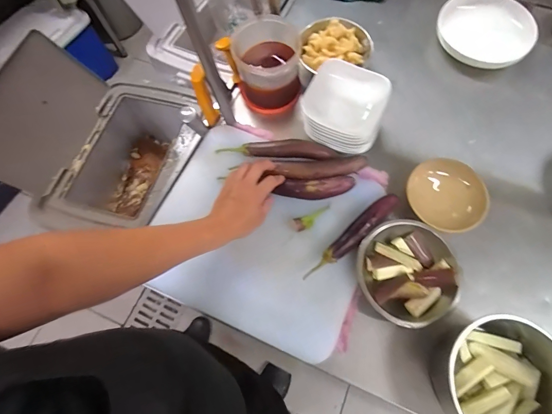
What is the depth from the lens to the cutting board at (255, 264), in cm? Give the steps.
Edges: (157, 210), (355, 286)
Actual span across the view ≈ 39.5 cm
Apparent span = √((355 − 157)² + (286 − 210)²) = 212 px
Focal length ≈ 340 px
Distance = focal length × actual span / apparent span = 340 × 39.5 / 212 = 63.3 cm
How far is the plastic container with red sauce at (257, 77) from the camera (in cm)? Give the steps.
Edges: (266, 15), (266, 110)
Actual span across the view ≈ 20.7 cm
Apparent span = 110 − 15 = 95 px
Distance = focal length × actual span / apparent span = 340 × 20.7 / 95 = 74.1 cm
